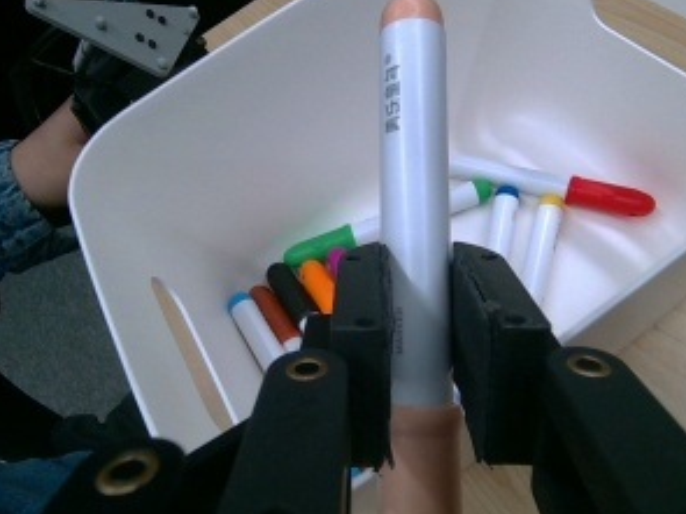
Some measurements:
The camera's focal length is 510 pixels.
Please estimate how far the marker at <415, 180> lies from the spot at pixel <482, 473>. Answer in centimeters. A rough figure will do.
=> 20 centimeters
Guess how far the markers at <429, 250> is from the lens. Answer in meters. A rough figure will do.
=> 0.10 meters
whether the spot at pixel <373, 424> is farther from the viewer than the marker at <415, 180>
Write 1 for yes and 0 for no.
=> 0
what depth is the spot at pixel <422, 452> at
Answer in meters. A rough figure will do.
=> 0.09 meters
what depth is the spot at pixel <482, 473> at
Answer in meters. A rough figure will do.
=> 0.25 meters
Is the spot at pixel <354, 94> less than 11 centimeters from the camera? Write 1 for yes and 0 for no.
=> 0
